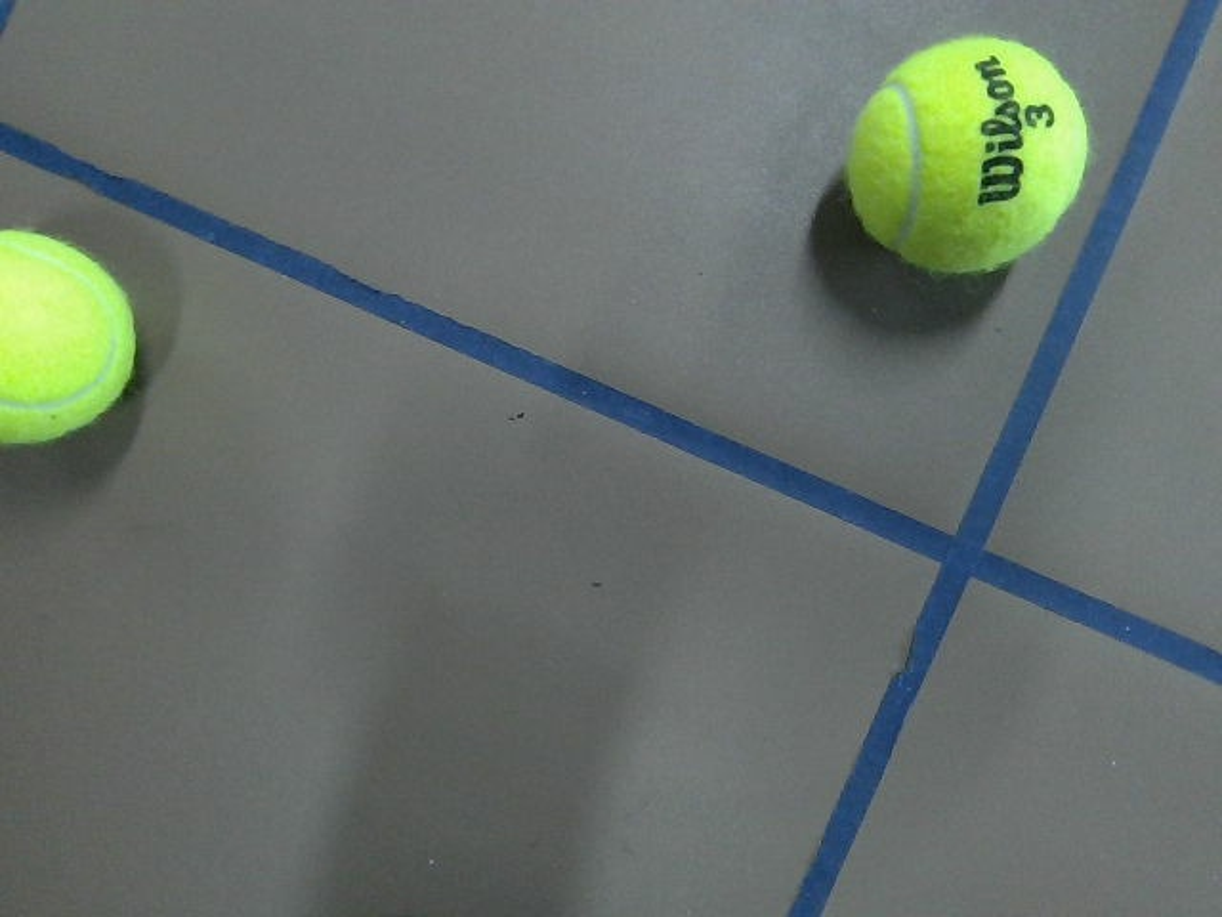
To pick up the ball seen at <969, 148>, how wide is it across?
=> Somewhere near 2.5 in.
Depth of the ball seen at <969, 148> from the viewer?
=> The depth is 9.5 in.
